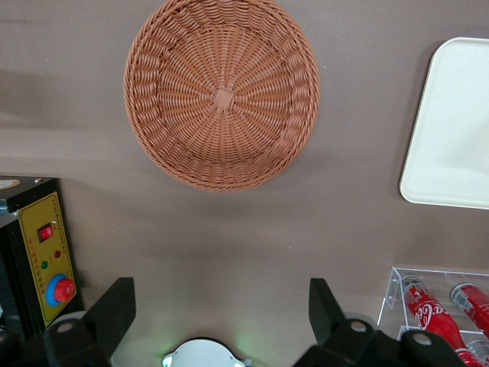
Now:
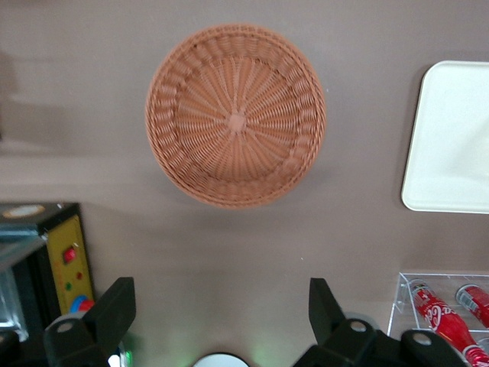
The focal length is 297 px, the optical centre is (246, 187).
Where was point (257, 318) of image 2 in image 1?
[242, 305]
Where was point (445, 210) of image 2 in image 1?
[446, 204]
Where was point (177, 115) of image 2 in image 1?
[160, 88]
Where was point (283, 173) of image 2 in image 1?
[272, 156]
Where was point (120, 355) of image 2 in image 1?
hidden
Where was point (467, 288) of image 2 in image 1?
[463, 287]
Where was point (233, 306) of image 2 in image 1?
[217, 292]
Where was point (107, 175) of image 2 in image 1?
[87, 150]
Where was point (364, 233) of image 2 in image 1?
[357, 224]
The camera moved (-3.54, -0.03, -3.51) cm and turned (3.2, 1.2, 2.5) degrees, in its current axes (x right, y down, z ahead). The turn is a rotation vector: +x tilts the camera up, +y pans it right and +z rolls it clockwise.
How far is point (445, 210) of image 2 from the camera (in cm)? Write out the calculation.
Same point in image 1: (446, 204)
Lens distortion: small
Without the rotation = (446, 204) rotated by (-3.2, -1.2, -2.5) degrees = (439, 212)
Shift in x = 439 - 445 = -6 px, too small to triangulate
Estimated depth ≈ 56.8 cm
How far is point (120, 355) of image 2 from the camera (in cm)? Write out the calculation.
Same point in image 1: hidden, so can't triangulate
Estimated depth ≈ 65.5 cm
